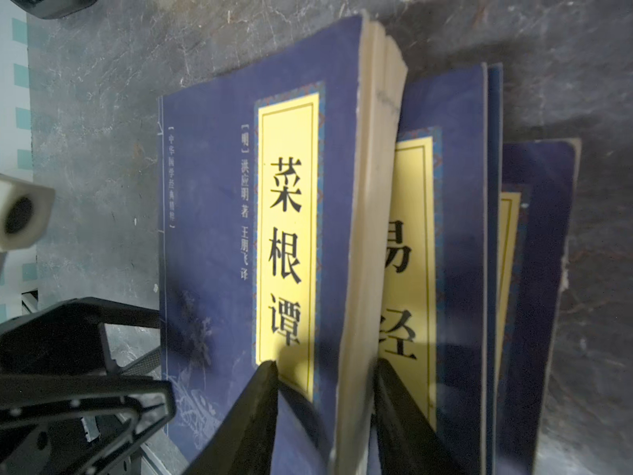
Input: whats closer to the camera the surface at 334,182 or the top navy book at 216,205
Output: the surface at 334,182
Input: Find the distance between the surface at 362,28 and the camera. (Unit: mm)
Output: 70 millimetres
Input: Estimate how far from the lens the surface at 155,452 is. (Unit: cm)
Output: 26.1 centimetres
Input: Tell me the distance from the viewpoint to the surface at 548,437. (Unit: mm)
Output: 94 millimetres
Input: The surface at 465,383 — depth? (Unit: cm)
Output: 7.9 centimetres
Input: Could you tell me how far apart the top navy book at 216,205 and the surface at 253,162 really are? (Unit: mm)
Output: 32 millimetres
